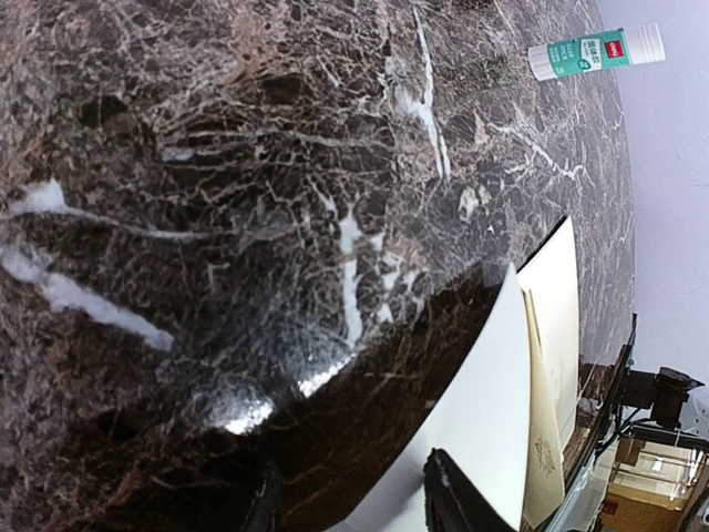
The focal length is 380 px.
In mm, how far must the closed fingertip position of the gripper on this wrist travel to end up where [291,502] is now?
26

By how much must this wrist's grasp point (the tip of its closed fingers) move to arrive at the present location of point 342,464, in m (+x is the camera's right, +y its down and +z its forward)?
(-0.003, 0.010, 0.020)

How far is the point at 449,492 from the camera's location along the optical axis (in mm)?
70

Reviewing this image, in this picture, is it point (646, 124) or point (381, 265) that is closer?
point (381, 265)

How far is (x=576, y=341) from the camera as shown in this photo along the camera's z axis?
0.896ft

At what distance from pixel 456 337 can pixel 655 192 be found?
685 mm

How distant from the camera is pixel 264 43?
87mm

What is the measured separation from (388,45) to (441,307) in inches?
3.83

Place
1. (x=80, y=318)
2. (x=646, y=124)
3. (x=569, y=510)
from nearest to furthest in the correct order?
(x=80, y=318), (x=569, y=510), (x=646, y=124)

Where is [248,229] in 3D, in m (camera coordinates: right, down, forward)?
(-0.023, -0.009, 0.088)

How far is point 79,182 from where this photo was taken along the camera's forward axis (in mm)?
62

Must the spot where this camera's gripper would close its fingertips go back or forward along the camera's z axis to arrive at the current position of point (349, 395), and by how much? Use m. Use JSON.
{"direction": "forward", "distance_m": 0.020}

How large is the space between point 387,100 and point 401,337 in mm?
79

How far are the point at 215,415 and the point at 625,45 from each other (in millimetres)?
261

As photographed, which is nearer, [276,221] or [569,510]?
[276,221]

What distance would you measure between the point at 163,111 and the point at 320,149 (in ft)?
0.14

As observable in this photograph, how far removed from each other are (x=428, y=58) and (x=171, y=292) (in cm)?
12.4

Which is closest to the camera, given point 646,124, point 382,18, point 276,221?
point 276,221

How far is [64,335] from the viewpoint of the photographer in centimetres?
6.2

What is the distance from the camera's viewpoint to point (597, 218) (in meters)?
0.32

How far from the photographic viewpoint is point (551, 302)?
21.8 centimetres

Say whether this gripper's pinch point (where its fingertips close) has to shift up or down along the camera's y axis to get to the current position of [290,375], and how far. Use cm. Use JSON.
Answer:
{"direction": "up", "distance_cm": 2.5}

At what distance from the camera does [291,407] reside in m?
0.10

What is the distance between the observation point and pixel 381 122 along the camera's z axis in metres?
0.12

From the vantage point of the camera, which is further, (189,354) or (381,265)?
(381,265)

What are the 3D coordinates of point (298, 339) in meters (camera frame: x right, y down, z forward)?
(-0.012, 0.019, 0.099)

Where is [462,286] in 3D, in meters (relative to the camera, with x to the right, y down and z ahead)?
(0.048, 0.008, 0.149)
